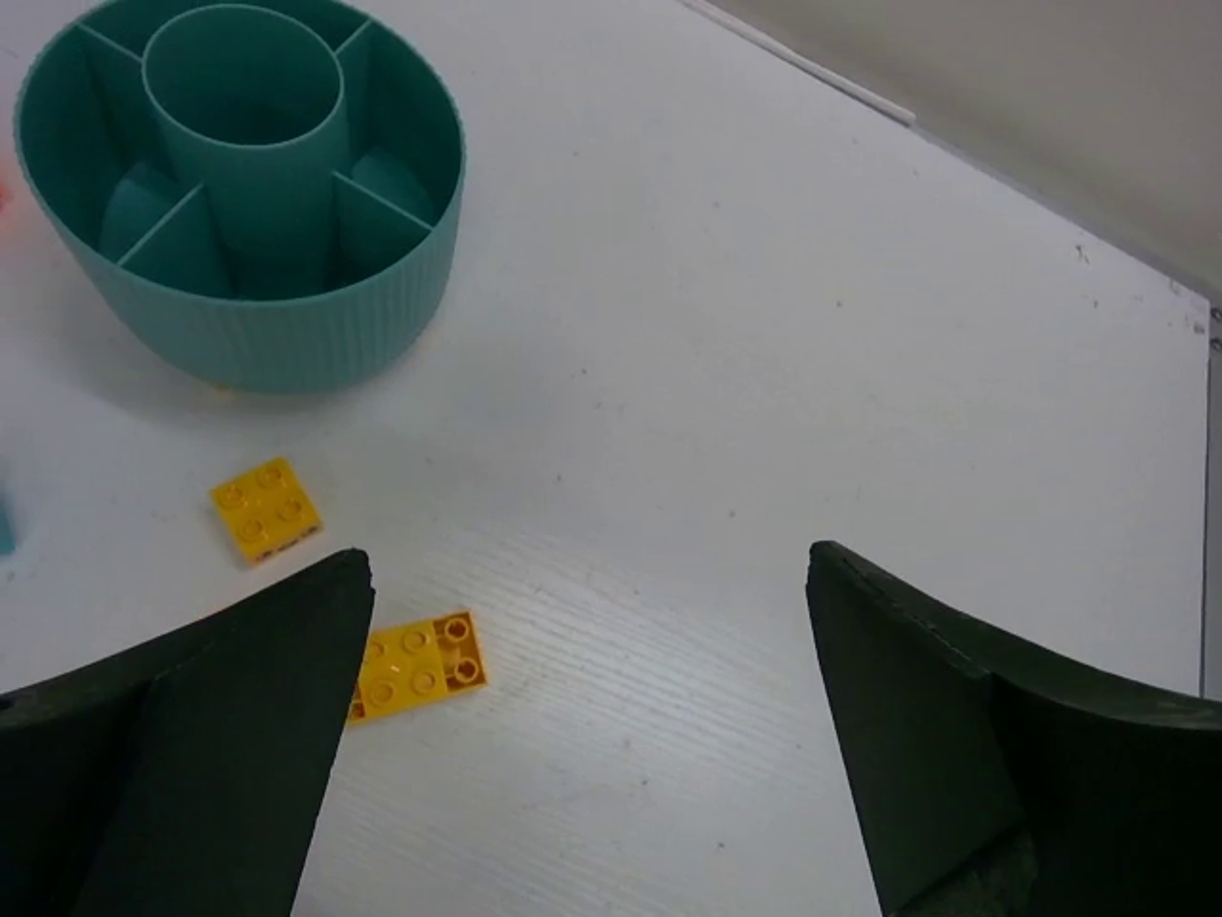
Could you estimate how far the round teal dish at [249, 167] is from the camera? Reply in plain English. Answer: It's about 9.7 inches away.
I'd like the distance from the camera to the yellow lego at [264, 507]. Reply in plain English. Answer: Its depth is about 11.7 inches.
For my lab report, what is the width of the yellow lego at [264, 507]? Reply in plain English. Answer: The yellow lego at [264, 507]: about 1.2 inches.
